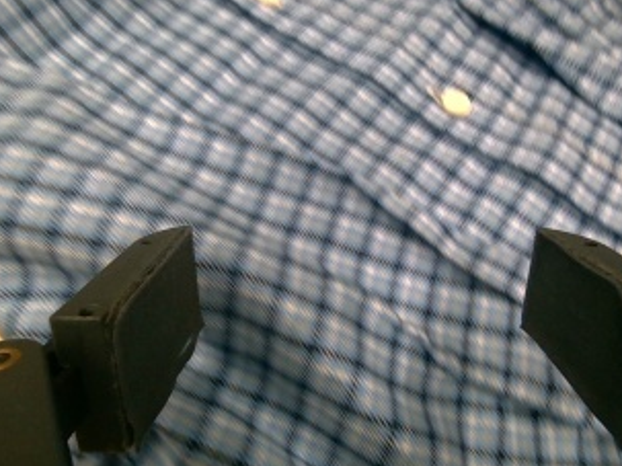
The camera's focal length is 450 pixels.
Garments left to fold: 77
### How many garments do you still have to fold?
I still have 77 garments left to fold.

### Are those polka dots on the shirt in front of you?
No, it's a checked pattern.

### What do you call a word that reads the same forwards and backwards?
A word that reads the same in both directions is called a palindrome.

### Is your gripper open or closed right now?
It's open.

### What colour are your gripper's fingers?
They are black.

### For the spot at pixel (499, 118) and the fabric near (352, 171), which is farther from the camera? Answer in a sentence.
For the spot at pixel (499, 118) versus the fabric near (352, 171), the deeper object is the spot at pixel (499, 118).

